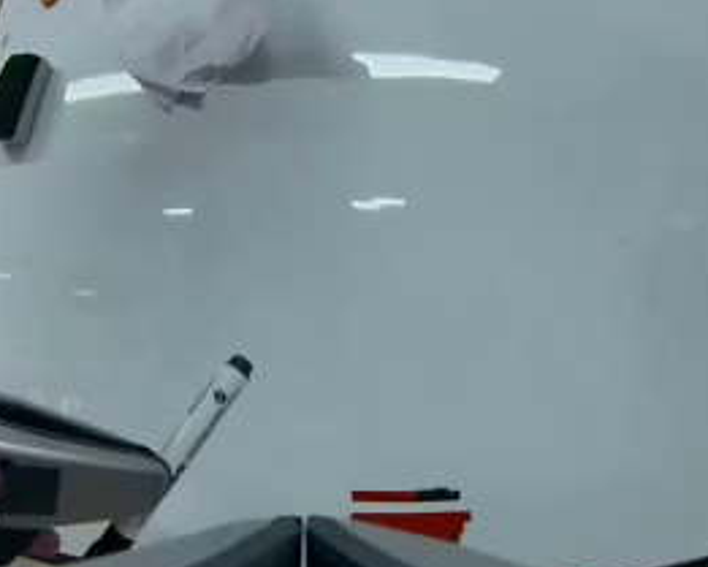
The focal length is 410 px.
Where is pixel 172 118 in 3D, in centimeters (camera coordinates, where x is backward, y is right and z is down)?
(-38.2, -18.2, -17.4)

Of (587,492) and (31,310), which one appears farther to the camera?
(31,310)

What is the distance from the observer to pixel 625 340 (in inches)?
13.19

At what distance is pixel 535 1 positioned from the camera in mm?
376

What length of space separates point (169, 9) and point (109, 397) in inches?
17.17

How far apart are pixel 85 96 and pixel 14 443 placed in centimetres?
43.8

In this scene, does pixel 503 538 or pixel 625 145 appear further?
pixel 625 145

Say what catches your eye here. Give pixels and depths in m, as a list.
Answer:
- marker (204, 411): 0.190 m

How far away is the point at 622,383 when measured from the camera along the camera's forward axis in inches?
13.02

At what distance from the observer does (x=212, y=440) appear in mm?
344

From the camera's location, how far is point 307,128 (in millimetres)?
372

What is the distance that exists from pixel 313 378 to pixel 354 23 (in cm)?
35.1

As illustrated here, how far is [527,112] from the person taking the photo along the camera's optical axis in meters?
0.36

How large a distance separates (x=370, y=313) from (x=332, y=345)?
43 millimetres

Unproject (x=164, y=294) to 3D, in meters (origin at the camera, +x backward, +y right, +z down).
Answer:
(-0.363, -0.180, 0.009)

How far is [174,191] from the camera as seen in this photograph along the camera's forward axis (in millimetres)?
373

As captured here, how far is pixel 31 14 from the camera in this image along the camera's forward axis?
0.42 m
